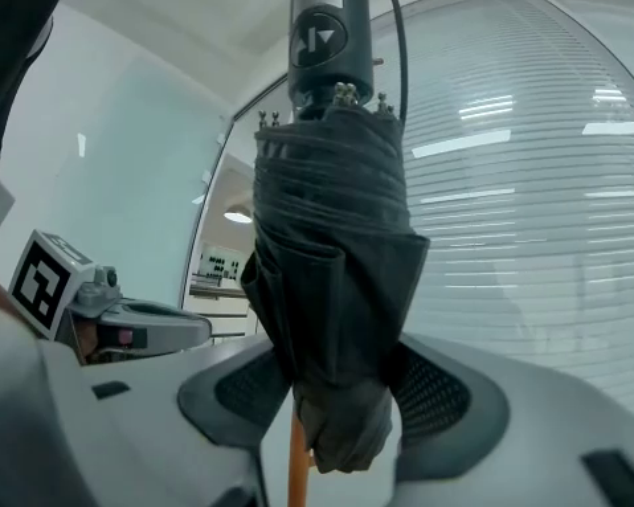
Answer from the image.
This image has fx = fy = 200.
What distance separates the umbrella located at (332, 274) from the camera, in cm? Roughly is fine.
7 cm
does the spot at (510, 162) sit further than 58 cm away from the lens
no
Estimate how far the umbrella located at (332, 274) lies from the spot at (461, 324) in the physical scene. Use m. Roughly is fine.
0.31 m
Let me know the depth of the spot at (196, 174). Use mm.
1249 mm
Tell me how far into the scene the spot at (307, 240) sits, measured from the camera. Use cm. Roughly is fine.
7 cm
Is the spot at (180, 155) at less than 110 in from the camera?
yes
